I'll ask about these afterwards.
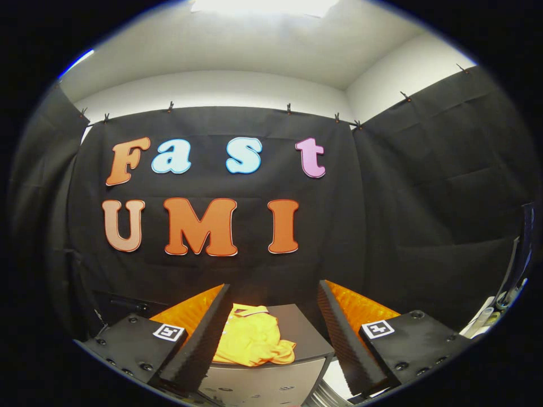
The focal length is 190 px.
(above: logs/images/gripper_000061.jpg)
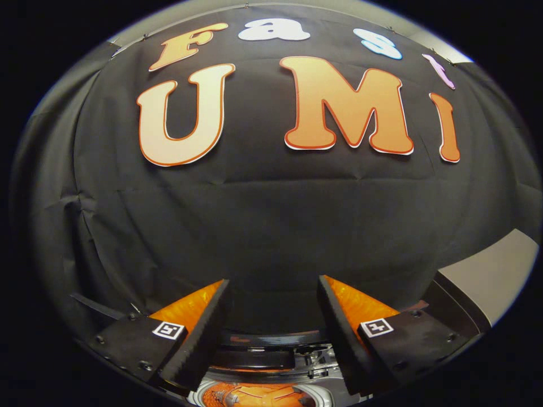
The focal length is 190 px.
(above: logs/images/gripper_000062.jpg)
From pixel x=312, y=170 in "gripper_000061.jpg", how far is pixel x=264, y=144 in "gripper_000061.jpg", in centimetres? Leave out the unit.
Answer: 36.3
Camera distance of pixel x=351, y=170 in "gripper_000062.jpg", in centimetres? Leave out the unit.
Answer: 41.6
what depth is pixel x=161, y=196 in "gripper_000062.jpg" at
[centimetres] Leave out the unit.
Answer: 45.8
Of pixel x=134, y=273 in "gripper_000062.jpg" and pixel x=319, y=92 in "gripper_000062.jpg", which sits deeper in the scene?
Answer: pixel x=134, y=273 in "gripper_000062.jpg"
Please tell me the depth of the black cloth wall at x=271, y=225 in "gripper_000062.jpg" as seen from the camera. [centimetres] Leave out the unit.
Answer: 45.4
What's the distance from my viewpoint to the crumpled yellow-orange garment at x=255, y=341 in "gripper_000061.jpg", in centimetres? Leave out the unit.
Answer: 30.2
